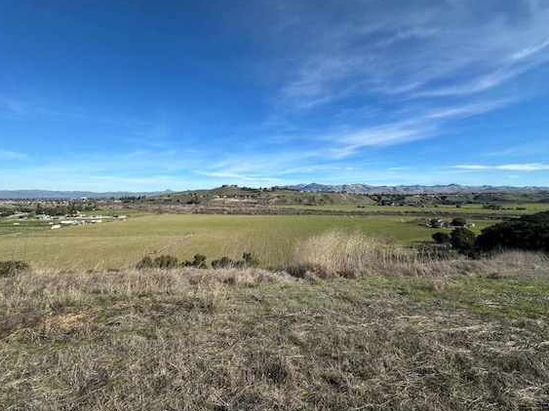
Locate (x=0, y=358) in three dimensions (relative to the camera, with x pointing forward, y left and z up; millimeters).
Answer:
(3806, 3461, -1947)

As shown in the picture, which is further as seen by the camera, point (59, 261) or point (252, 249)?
point (252, 249)

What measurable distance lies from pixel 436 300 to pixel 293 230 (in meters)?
70.7

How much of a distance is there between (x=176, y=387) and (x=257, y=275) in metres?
6.39

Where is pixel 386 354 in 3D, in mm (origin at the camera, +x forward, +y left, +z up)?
(3928, -1423, -1900)

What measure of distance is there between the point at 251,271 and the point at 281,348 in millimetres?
5974

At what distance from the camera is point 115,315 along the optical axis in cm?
553

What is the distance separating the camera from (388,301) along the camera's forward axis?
21.1 ft

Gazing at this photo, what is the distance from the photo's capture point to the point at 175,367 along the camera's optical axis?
352 cm

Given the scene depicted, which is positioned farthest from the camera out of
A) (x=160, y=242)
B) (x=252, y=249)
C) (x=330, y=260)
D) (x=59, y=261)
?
(x=160, y=242)

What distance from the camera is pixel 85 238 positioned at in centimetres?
6522

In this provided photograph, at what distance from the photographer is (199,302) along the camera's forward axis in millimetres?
6166

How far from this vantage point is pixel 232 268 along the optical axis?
1103 centimetres

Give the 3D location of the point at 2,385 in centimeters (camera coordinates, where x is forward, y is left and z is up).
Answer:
(321, 289, -192)

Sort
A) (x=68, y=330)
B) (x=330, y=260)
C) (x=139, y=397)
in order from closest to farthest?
(x=139, y=397)
(x=68, y=330)
(x=330, y=260)

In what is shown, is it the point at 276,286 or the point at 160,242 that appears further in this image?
the point at 160,242

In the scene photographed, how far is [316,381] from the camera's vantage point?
331cm

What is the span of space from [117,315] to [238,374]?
3.24m

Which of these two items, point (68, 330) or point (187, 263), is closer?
point (68, 330)

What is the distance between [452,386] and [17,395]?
442 centimetres

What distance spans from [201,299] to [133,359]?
8.59ft

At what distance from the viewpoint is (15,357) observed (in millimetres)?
3852

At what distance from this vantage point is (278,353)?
396 centimetres
